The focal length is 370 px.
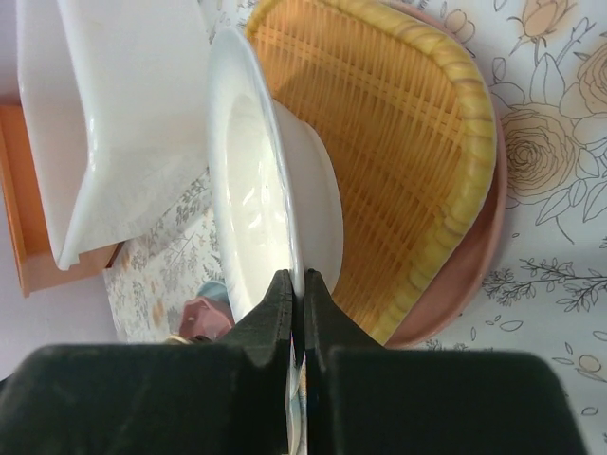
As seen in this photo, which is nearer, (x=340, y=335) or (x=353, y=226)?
(x=340, y=335)

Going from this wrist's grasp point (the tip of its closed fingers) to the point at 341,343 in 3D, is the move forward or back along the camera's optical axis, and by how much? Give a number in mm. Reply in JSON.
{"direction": "back", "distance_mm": 72}

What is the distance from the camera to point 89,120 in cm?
23.7

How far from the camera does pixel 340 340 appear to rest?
80mm

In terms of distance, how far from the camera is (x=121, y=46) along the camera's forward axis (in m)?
0.262

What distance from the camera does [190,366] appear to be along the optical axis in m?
0.033

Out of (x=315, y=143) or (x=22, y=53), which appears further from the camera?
(x=22, y=53)

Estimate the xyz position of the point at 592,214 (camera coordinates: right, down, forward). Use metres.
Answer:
(0.114, -0.007, 0.145)

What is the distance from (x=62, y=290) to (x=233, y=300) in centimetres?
85.1

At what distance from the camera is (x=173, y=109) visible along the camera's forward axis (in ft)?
0.949

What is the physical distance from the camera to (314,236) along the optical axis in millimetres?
139

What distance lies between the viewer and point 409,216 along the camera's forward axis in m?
0.182

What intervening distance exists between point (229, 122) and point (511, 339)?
191mm

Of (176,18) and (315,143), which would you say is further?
(176,18)

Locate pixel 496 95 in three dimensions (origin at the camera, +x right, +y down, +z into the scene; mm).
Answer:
(87, -61, 166)

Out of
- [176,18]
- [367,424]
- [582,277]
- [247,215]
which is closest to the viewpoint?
[367,424]

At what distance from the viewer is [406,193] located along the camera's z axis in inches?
7.23

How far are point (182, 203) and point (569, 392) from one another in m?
0.418

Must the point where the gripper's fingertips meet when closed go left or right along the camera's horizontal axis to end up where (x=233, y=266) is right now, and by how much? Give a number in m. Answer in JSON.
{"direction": "left", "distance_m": 0.047}

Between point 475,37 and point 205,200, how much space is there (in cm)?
31.2

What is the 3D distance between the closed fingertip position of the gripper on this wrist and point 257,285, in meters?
0.097

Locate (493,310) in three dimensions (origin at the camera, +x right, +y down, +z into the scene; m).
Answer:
(0.093, 0.039, 0.181)

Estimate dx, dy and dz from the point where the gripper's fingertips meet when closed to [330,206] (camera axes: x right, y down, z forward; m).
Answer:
(0.013, -0.030, 0.010)

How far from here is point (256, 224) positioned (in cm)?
24.6

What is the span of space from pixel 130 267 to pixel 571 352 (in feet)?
2.332

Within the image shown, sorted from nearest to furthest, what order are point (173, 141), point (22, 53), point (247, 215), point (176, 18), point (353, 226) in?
point (353, 226) < point (247, 215) < point (173, 141) < point (176, 18) < point (22, 53)
